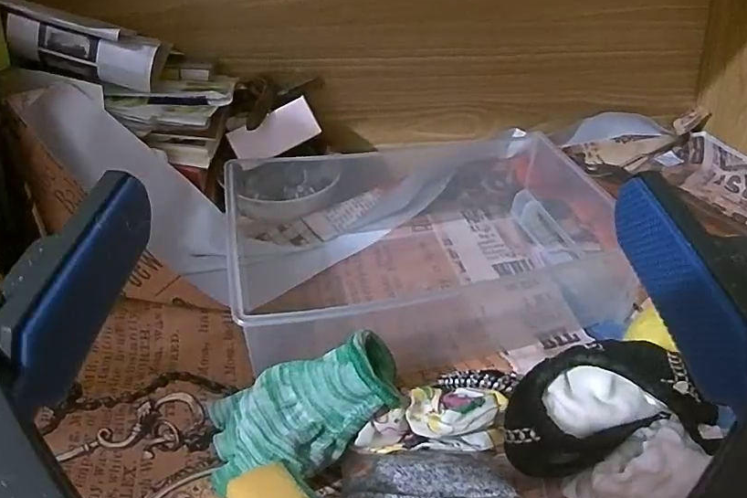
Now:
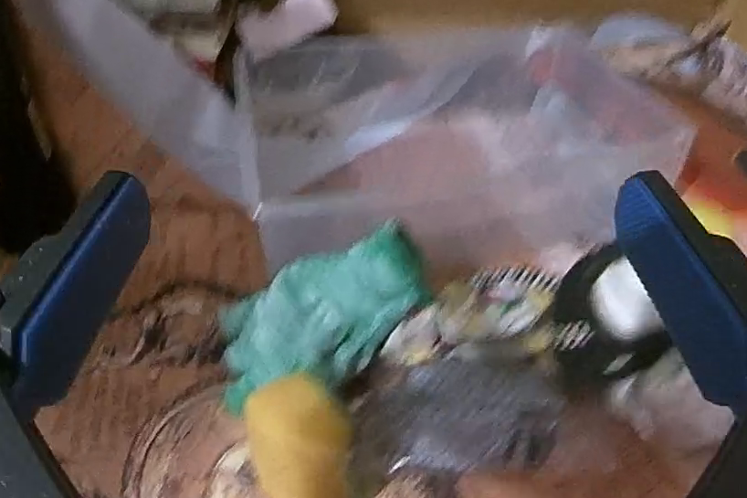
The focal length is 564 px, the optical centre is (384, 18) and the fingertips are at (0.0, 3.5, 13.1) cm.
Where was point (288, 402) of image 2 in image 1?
[266, 485]
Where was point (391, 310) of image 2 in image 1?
[361, 409]
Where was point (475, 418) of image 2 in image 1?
out of view
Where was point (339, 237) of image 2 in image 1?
[318, 339]
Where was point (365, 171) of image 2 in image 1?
[346, 275]
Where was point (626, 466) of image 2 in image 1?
out of view
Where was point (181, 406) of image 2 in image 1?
[171, 485]
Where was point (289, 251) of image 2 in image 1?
[271, 353]
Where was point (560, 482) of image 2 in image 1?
out of view
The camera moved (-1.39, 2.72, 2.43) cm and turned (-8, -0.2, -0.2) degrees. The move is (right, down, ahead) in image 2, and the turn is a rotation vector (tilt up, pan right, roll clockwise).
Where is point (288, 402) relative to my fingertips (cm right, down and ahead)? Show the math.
In image 1: (266, 485)
Lens distortion: too large to triangulate
Depth by eye ≈ 14.9 cm
Right of the camera ≈ -3.1 cm
Down from the camera ≈ 12.4 cm
Offset = (right, down, depth) − fingertips = (-3.1, 12.4, 14.9) − (0.0, 3.5, 13.1) = (-3.1, 8.9, 1.8) cm
If I closed now, would that point be between the fingertips? no
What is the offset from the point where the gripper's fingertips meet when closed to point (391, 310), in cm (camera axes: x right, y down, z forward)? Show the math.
In image 1: (361, 409)
Lens distortion: too large to triangulate
Depth by eye ≈ 22.0 cm
Right of the camera ≈ 0.3 cm
Down from the camera ≈ 12.6 cm
Offset = (right, down, depth) − fingertips = (0.3, 12.6, 22.0) − (0.0, 3.5, 13.1) = (0.3, 9.1, 8.9) cm
If I closed now, would that point be between the fingertips? no
